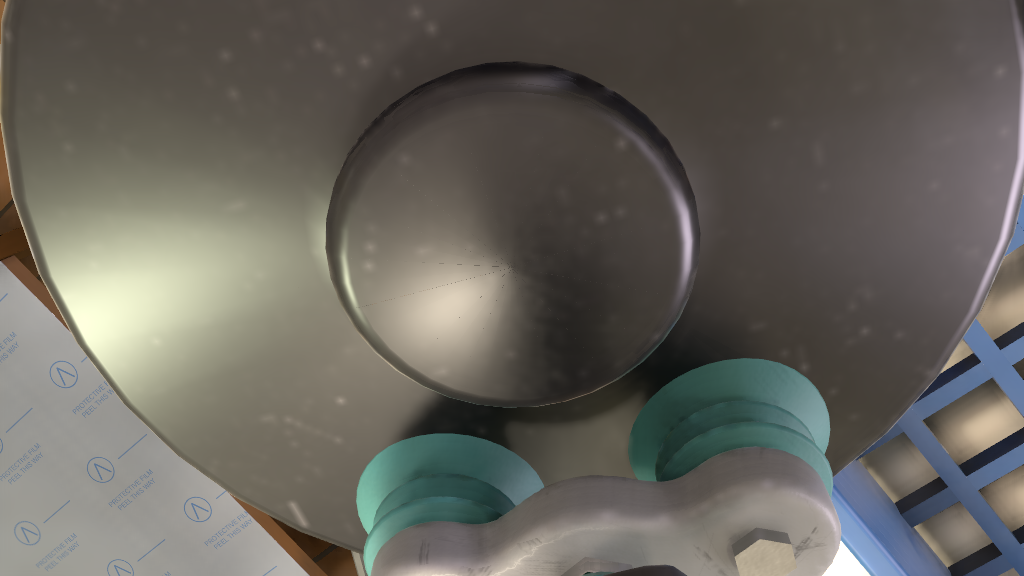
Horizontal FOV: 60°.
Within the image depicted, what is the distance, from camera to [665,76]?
0.117 meters

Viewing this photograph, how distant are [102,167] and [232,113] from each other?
0.070ft

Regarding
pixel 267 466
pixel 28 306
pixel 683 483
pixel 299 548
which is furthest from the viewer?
pixel 299 548

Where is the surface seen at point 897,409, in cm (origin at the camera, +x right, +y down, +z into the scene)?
(6.2, 2.0, 14.4)

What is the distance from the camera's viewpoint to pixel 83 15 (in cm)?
11.6

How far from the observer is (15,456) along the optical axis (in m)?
1.551

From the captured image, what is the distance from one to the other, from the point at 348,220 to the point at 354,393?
0.125 ft

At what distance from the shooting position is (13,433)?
1536mm

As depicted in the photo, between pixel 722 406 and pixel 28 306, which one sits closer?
pixel 722 406

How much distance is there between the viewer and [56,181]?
0.127 m

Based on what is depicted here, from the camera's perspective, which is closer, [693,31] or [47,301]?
[693,31]

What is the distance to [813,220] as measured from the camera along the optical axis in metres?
0.127

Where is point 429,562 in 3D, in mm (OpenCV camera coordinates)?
(-12, 39, 128)

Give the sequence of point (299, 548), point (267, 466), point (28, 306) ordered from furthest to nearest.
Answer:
point (299, 548) > point (28, 306) > point (267, 466)

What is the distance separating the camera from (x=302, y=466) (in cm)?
15.1

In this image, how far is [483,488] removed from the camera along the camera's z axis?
14.2 centimetres

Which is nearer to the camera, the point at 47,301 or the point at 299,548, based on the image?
the point at 47,301

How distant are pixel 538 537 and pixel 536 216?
0.149 ft

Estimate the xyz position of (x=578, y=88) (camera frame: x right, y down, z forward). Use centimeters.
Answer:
(0.8, -2.4, 10.7)

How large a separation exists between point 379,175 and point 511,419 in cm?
5.1

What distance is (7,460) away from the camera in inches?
61.25

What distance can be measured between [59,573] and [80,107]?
176.6cm

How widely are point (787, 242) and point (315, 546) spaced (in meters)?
1.720
